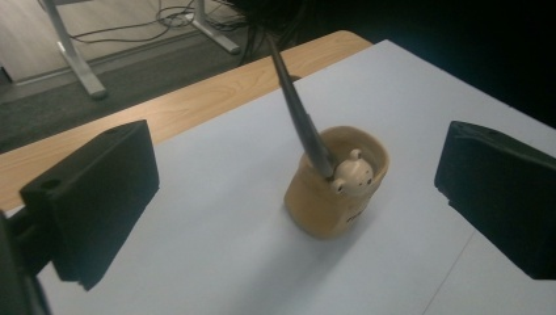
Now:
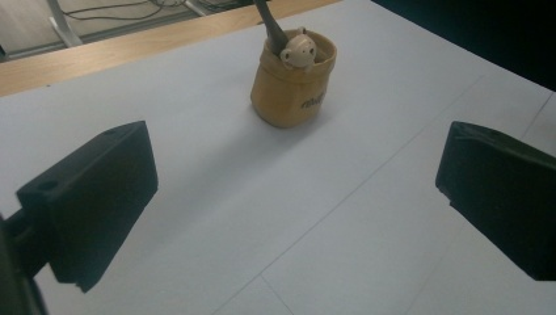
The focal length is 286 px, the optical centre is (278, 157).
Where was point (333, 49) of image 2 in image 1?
[384, 155]
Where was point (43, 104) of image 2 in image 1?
hidden
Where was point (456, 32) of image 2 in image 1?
[493, 81]
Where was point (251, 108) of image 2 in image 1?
[284, 210]
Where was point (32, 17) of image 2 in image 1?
[40, 42]
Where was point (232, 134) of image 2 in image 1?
[266, 251]
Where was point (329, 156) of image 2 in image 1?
[378, 276]
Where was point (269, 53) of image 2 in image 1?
[313, 170]
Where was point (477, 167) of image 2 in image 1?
on the gripper
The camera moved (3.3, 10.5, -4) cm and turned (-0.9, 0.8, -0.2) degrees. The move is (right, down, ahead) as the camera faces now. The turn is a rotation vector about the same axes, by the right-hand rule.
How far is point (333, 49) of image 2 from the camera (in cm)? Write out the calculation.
Match in image 1: (384, 155)
Lens distortion: small
Corrected for the turn = (384, 155) rotated by (0.9, -0.8, 0.2) degrees = (380, 151)
Parallax in y = 151 - 49 = 102 px
Pixels from centre = 151 - 157 = -6 px
Depth = (focal length × move down - pixels from centre × move ahead) / parallax = (286 × 10.5 - (-6) × (-4)) / 102 = (3003 - 24) / 102 = 2979 / 102 = 29.2 cm
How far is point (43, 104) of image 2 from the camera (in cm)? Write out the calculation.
Match in image 1: hidden, so can't triangulate
Depth by eye ≈ 28.8 cm
